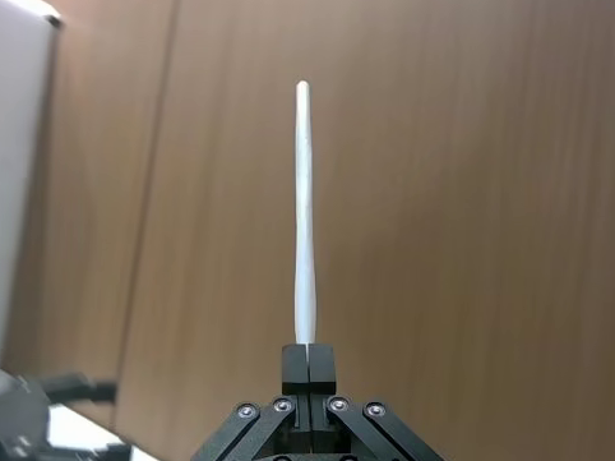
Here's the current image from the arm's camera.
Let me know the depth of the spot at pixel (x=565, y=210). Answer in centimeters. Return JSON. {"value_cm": 41.4}
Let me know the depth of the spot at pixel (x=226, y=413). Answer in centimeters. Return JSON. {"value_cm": 58.5}
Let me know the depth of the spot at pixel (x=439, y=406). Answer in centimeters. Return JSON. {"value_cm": 45.1}
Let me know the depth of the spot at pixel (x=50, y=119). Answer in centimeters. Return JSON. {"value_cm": 87.7}
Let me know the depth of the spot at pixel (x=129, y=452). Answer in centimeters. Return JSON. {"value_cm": 32.0}
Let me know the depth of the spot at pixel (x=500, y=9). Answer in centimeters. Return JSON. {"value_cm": 45.9}
